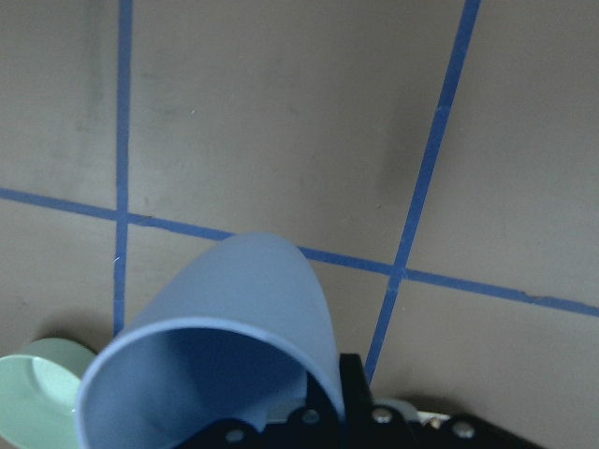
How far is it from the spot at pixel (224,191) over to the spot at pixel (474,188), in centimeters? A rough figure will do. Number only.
19
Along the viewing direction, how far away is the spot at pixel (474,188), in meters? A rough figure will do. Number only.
0.33
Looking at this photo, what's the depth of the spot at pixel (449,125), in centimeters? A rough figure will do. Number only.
32
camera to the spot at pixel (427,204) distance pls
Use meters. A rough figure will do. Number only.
0.34
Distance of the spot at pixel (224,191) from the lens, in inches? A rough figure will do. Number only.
14
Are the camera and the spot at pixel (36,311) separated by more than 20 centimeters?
Yep
